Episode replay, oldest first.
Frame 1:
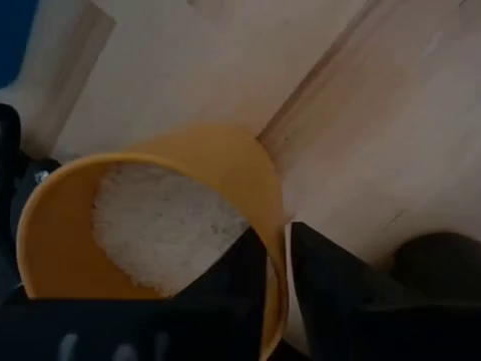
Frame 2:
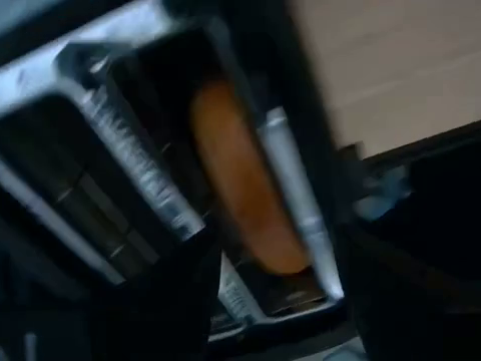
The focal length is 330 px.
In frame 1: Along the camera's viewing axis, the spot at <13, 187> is 7 inches out.
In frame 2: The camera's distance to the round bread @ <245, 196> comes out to 5 inches.
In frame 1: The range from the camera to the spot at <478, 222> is 7 inches.
